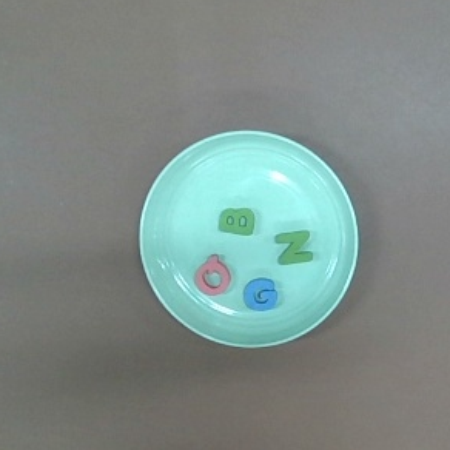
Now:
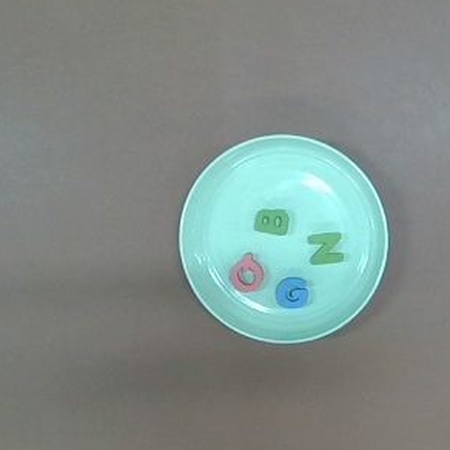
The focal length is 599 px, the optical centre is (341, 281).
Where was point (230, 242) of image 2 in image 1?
[194, 244]
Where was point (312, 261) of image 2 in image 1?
[280, 261]
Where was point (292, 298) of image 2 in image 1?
[260, 300]
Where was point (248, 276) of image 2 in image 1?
[214, 279]
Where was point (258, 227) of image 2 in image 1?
[222, 227]
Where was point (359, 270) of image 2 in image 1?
[329, 269]
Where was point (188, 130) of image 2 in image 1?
[145, 127]
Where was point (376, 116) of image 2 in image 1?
[342, 108]
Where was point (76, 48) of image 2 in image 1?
[20, 42]
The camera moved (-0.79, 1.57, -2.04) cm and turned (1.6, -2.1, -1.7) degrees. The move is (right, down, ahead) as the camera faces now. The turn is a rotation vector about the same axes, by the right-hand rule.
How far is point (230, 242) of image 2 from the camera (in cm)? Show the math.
Match in image 1: (194, 244)
Lens distortion: small
Corrected for the turn = (194, 244) rotated by (-1.6, 2.1, 1.7) degrees = (218, 257)
Shift in y = 257 - 242 = 15 px
Pixels from centre = 257 - 281 = -24 px
Depth = (focal length × move down - pixels from centre × move ahead) / shift = (599 × 1.57 - (-24) × (-2.04)) / 15 = (940.43 - 48.96) / 15 = 891.47 / 15 = 59.4 cm
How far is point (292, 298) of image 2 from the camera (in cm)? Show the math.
Match in image 1: (260, 300)
Lens distortion: small
Corrected for the turn = (260, 300) rotated by (-1.6, 2.1, 1.7) degrees = (281, 315)
Shift in y = 315 - 298 = 17 px
Pixels from centre = 315 - 281 = 34 px
Depth = (focal length × move down - pixels from centre × move ahead) / shift = (599 × 1.57 - 34 × (-2.04)) / 17 = (940.43 - (-69.36)) / 17 = 1009.79 / 17 = 59.4 cm
